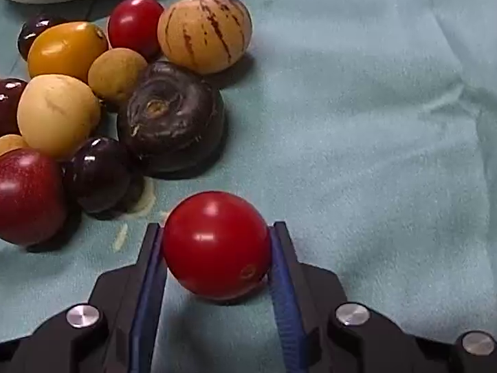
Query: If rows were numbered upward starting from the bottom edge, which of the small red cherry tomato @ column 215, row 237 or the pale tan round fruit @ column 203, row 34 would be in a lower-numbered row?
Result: the small red cherry tomato
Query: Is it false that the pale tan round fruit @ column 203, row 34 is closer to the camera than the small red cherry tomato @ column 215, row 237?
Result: yes
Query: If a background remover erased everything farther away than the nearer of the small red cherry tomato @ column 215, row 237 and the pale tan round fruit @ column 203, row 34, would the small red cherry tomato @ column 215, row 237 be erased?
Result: no
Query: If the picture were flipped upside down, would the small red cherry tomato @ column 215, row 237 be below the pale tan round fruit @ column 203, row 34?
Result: no
